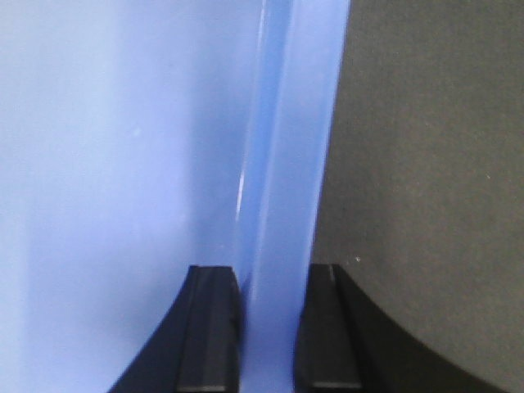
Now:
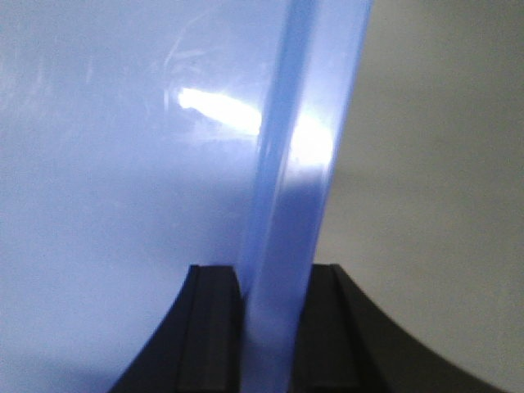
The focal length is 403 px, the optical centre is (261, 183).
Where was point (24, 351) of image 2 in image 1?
out of view
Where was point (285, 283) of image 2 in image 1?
moved
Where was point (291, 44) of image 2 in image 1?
[281, 82]
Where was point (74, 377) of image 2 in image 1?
out of view
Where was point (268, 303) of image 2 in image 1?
moved
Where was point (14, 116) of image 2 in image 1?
out of view
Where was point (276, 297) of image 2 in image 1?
moved
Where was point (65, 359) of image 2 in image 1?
out of view
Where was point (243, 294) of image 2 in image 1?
on the gripper
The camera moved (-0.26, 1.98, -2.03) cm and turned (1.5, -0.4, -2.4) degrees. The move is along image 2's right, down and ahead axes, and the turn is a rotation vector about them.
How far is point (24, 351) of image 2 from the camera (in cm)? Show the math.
Same point in image 1: out of view, so can't triangulate
Estimated depth ≈ 14.9 cm
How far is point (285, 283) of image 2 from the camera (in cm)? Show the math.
Same point in image 1: it moved, so can't triangulate
Estimated depth ≈ 9.5 cm
